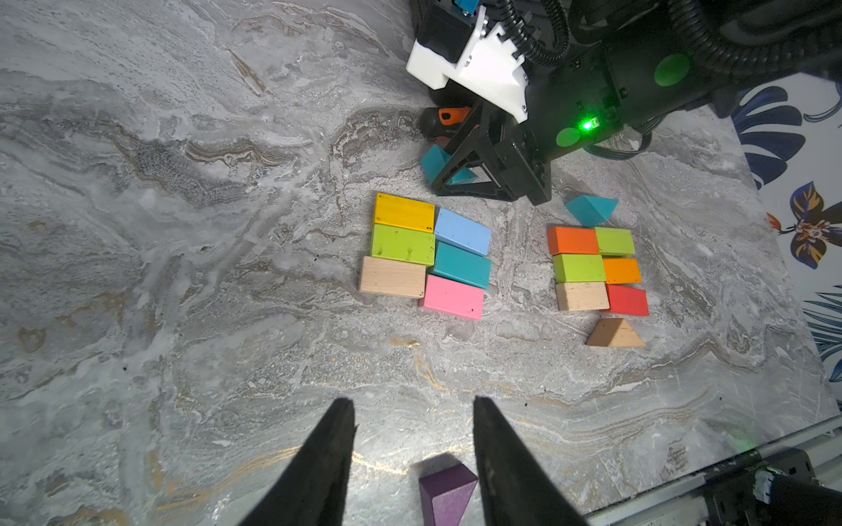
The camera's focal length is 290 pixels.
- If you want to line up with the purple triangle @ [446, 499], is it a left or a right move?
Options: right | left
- right
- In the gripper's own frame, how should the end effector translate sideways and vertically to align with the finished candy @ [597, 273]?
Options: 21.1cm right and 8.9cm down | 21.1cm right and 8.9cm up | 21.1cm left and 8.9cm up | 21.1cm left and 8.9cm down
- 21.1cm right and 8.9cm down
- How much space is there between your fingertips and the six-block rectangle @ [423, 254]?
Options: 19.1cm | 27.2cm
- 19.1cm
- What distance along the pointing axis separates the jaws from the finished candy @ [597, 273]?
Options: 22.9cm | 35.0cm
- 22.9cm
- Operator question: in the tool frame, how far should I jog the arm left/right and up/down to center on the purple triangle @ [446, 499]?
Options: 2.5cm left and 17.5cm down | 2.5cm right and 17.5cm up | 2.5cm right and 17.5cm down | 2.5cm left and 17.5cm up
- 2.5cm right and 17.5cm down
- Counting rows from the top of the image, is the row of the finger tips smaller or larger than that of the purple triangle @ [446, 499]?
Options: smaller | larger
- smaller
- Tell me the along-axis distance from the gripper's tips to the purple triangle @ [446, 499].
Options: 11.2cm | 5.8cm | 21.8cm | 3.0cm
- 5.8cm
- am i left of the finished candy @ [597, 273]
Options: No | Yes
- Yes
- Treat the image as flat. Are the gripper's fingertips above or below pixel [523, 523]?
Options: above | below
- above
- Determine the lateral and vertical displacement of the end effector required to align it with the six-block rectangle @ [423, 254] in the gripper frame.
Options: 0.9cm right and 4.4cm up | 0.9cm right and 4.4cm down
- 0.9cm right and 4.4cm down
